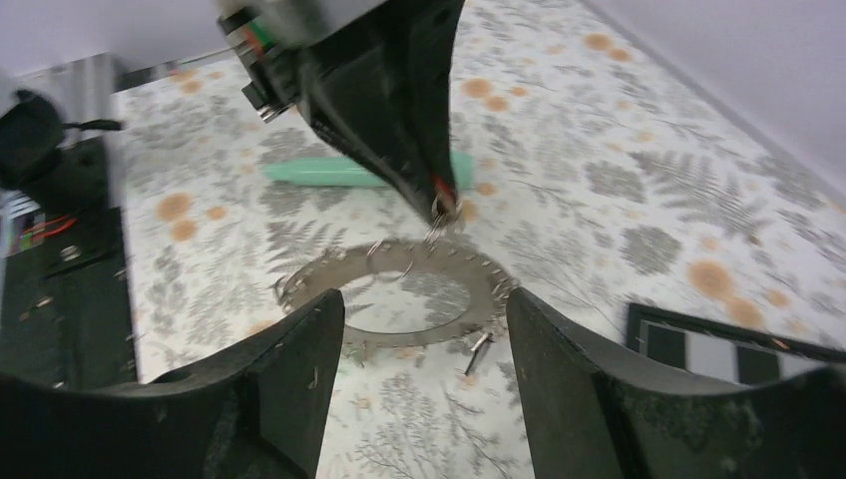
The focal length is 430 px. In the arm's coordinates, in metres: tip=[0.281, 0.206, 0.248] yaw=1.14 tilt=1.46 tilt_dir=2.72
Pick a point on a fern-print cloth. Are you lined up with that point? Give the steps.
Fern-print cloth: at (633, 205)
Going straight down, the gripper lands at: (443, 432)
Gap right in the image ≈ 0.210 m
Gap up in the image ≈ 0.225 m
Image right, in the arm's axes = (cos(yaw), sin(yaw)) = (cos(1.14), sin(1.14)) = (0.418, 0.909)
Image up, in the arm's axes = (-sin(yaw), cos(yaw)) = (-0.909, 0.418)
Move = gap right · image right + gap up · image up = 0.210 · (0.418, 0.909) + 0.225 · (-0.909, 0.418) = (-0.117, 0.285) m
New position = tip + move = (0.281, 0.206) + (-0.117, 0.285) = (0.164, 0.491) m
Length of the move = √((-0.117)² + 0.285²) = 0.308 m
Lined up (within 0.02 m)? 0.308 ≥ 0.02, so no
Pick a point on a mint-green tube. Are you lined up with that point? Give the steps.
Mint-green tube: at (309, 172)
Going straight down, the gripper lands at: (443, 432)
Gap right in the image ≈ -0.142 m
Gap up in the image ≈ 0.265 m
Image right, in the arm's axes = (cos(yaw), sin(yaw)) = (cos(1.14), sin(1.14)) = (0.418, 0.909)
Image up, in the arm's axes = (-sin(yaw), cos(yaw)) = (-0.909, 0.418)
Move = gap right · image right + gap up · image up = -0.142 · (0.418, 0.909) + 0.265 · (-0.909, 0.418) = (-0.300, -0.018) m
New position = tip + move = (0.281, 0.206) + (-0.300, -0.018) = (-0.019, 0.188) m
Length of the move = √((-0.300)² + (-0.018)²) = 0.301 m
Lined up (within 0.02 m)? 0.301 ≥ 0.02, so no
